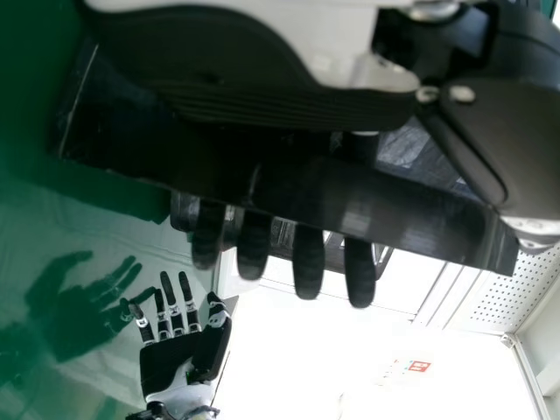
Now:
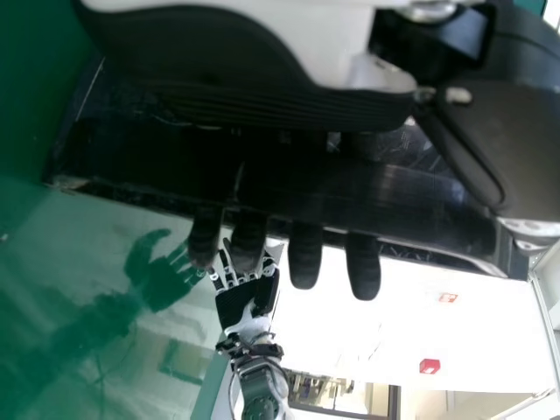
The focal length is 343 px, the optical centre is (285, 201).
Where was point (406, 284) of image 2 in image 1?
[374, 351]
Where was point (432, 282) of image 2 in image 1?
[403, 349]
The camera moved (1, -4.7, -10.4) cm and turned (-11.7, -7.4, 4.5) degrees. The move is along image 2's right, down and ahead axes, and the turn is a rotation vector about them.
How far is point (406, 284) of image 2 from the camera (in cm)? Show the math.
In image 1: (374, 351)
Lens distortion: too large to triangulate
Estimated depth ≈ 98.5 cm
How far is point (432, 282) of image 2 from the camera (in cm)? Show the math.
In image 1: (403, 349)
Lens distortion: too large to triangulate
Estimated depth ≈ 96.5 cm
